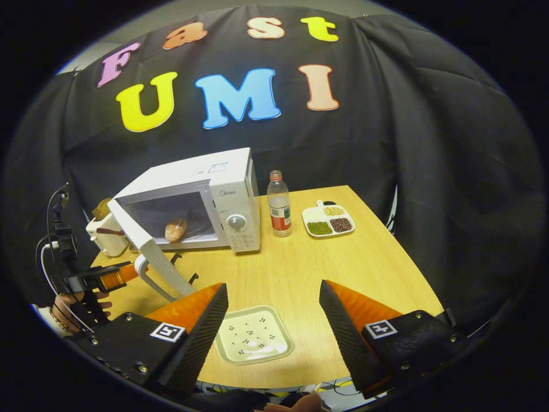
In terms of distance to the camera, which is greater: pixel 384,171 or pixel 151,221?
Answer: pixel 384,171
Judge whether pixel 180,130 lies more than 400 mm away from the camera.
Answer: yes
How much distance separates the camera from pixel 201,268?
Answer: 451 mm
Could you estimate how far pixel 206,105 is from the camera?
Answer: 610 mm
